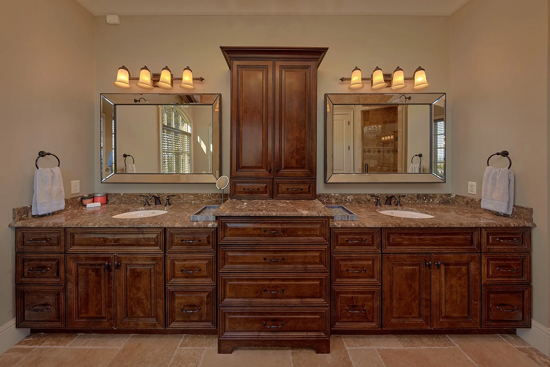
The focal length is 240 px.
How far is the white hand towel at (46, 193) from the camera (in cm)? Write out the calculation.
Opposite edges: (48, 168), (48, 213)
Physical span ≈ 33.7 cm
Apparent span = 213 − 168 = 45 px
Depth = focal length × physical span ÷ apparent span = 240 × 33.7 ÷ 45 = 179.7 cm
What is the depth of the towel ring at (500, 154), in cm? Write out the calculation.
Opposite edges: (486, 160), (511, 161)
Physical span ≈ 19.1 cm
Apparent span = √((511 − 486)² + (161 − 160)²) = 25 px
Depth = focal length × physical span ÷ apparent span = 240 × 19.1 ÷ 25 = 183.4 cm
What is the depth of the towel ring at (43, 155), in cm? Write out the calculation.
Opposite edges: (35, 161), (60, 161)
Physical span ≈ 19.2 cm
Apparent span = 60 − 35 = 25 px
Depth = focal length × physical span ÷ apparent span = 240 × 19.2 ÷ 25 = 184.3 cm
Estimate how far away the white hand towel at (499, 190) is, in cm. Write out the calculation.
Opposite edges: (498, 168), (498, 212)
Physical span ≈ 32.8 cm
Apparent span = 212 − 168 = 44 px
Depth = focal length × physical span ÷ apparent span = 240 × 32.8 ÷ 44 = 178.9 cm
